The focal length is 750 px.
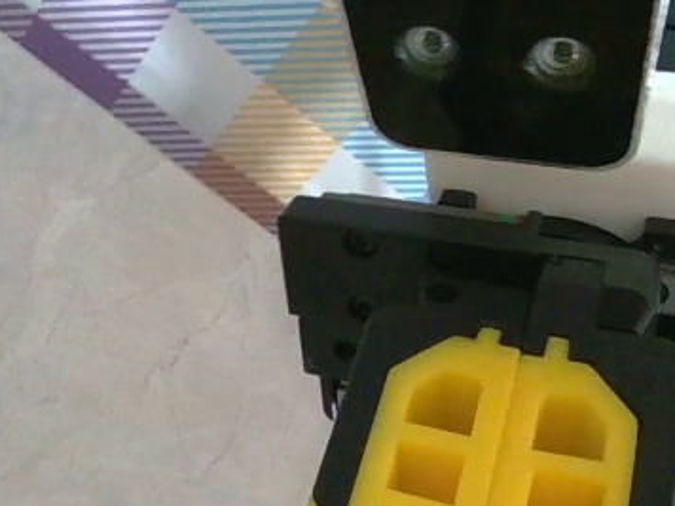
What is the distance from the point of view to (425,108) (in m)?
0.114

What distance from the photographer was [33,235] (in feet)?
1.695

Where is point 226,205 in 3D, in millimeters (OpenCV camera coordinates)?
(-94, -39, 662)

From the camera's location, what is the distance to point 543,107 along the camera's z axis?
0.108 metres

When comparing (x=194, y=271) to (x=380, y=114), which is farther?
(x=194, y=271)

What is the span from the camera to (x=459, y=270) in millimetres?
134

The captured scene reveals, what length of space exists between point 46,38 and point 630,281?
2.218 feet

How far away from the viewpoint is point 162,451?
1.542ft

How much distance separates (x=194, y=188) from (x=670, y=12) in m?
0.576

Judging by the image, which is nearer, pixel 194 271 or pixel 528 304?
pixel 528 304

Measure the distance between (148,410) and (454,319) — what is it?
399mm

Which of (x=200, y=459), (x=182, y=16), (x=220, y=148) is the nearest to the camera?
(x=200, y=459)

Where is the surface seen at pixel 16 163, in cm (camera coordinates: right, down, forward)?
(-21.9, -5.9, 54.6)

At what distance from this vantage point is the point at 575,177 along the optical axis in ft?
0.454

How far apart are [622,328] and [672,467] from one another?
24mm

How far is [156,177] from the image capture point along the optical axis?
628 mm

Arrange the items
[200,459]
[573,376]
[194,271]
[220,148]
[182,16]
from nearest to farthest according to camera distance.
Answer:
[573,376]
[200,459]
[194,271]
[182,16]
[220,148]

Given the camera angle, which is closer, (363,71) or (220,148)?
(363,71)

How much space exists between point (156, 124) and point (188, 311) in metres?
0.235

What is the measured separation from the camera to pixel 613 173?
0.441 ft

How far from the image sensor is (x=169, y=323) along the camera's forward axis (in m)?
0.539

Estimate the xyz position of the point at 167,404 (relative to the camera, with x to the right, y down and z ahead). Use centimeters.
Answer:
(-11.1, 10.0, 49.5)

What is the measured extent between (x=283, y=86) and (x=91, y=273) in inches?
9.77
